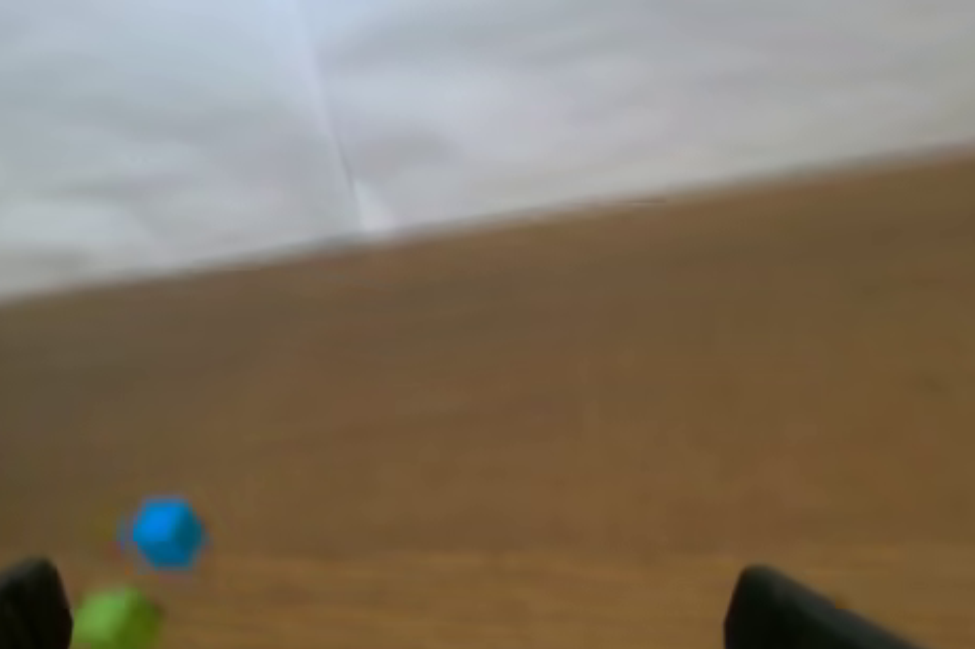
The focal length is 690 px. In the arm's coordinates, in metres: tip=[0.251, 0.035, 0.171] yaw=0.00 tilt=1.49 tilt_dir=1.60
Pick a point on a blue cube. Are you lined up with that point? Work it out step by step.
Blue cube: at (161, 531)
Where the gripper would land, going straight down: below the picture
Gap right in the picture ≈ -0.173 m
Gap up in the picture ≈ 0.200 m
Picture right, in the arm's axes = (cos(yaw), sin(yaw)) = (cos(0.00), sin(0.00)) = (1.000, 0.000)
Picture up, in the arm's axes = (-sin(yaw), cos(yaw)) = (0.000, 1.000)
Move = gap right × picture right + gap up × picture up = -0.173 × (1.000, 0.000) + 0.200 × (0.000, 1.000) = (-0.173, 0.200) m
Target = tip + move = (0.251, 0.035) + (-0.173, 0.200) = (0.078, 0.235) m
Distance to move = √((-0.173)² + 0.200²) = 0.264 m
Lined up (within 0.02 m)? 0.264 ≥ 0.02, so no
